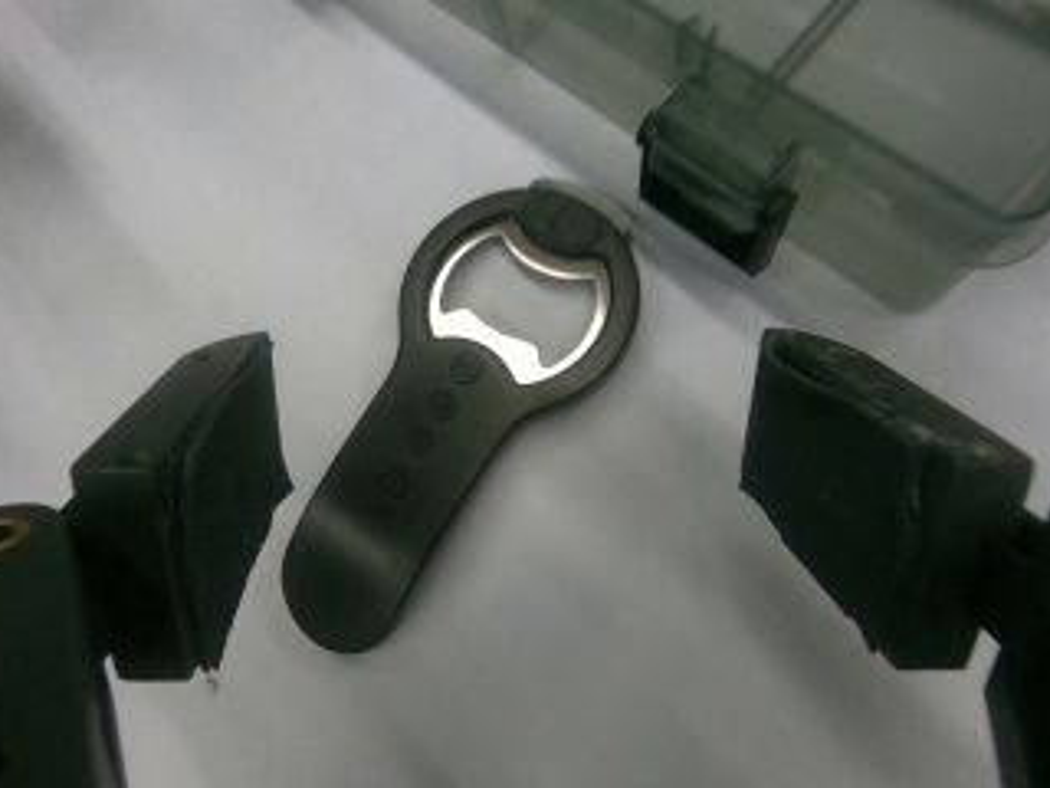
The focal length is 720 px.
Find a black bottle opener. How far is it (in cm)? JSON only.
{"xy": [470, 385], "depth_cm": 13.3}
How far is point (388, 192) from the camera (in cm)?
15.8
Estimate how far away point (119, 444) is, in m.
0.068
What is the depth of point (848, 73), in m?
0.136
